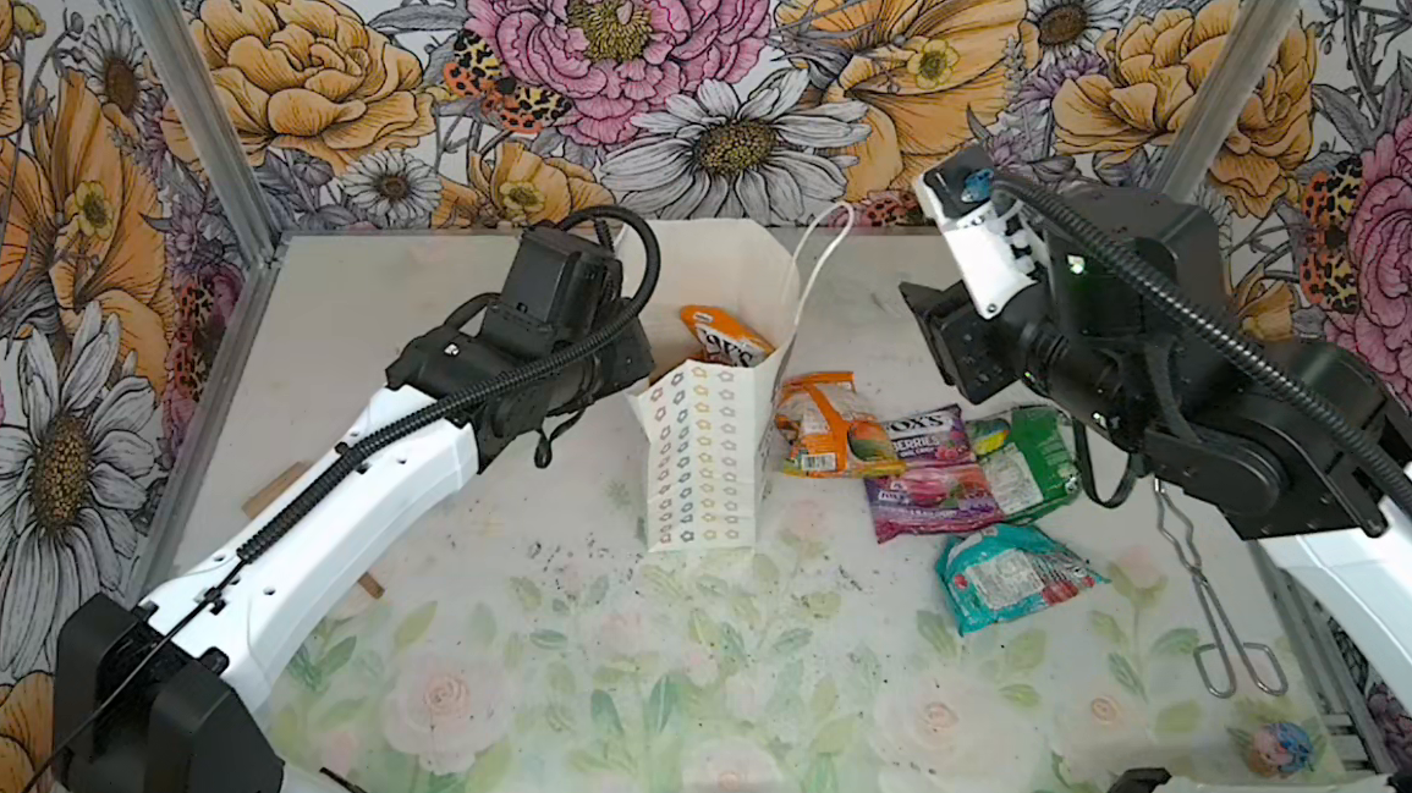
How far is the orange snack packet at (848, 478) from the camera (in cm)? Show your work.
Edge pixels: (791, 482), (904, 473)
True size ≈ 12.1 cm
Size in pixels = √((904 − 791)² + (482 − 473)²) = 113 px
Focal length ≈ 930 px
Distance = focal length × true size / size in pixels = 930 × 12.1 / 113 = 99.6 cm
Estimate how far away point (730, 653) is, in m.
0.885
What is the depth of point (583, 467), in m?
1.027
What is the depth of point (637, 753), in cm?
82.7
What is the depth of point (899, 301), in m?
1.177
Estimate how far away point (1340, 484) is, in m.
0.378
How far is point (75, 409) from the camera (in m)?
0.884
